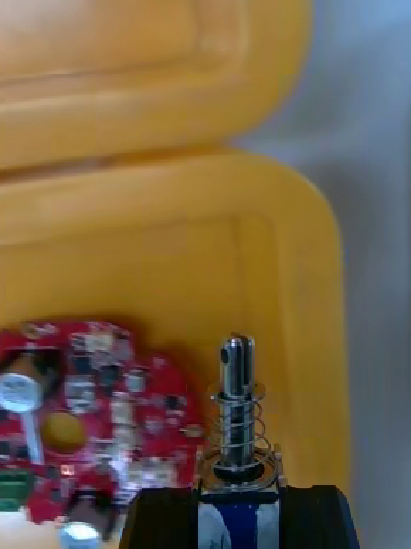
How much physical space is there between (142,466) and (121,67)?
14.4cm

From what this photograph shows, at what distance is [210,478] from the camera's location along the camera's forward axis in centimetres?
9.8

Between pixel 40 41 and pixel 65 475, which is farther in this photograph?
pixel 65 475

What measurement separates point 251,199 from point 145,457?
0.408ft

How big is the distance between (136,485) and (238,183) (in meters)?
0.141

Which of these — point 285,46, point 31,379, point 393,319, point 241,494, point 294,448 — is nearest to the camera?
point 241,494

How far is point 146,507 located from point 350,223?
0.454ft

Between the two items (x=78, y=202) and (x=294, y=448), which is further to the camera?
(x=294, y=448)

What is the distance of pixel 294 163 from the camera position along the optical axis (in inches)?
7.74

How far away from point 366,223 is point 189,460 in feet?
0.365

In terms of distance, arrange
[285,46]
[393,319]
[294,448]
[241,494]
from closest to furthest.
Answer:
[241,494] < [285,46] < [294,448] < [393,319]

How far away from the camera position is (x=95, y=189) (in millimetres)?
129

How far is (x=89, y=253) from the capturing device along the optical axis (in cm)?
20.0

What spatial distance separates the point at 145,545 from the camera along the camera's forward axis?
89mm

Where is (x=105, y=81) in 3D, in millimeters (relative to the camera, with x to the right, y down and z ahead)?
(-28, -53, 153)

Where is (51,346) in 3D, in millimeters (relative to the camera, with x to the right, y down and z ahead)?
(-54, 25, 204)

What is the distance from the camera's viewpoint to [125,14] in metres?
0.176

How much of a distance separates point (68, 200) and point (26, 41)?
7.9 centimetres

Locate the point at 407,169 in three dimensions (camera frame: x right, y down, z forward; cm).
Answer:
(7.4, -3.9, 19.9)

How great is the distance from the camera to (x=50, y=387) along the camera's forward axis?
0.201 m

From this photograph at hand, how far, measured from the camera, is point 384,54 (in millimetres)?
185

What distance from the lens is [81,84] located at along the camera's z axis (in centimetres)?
16.0
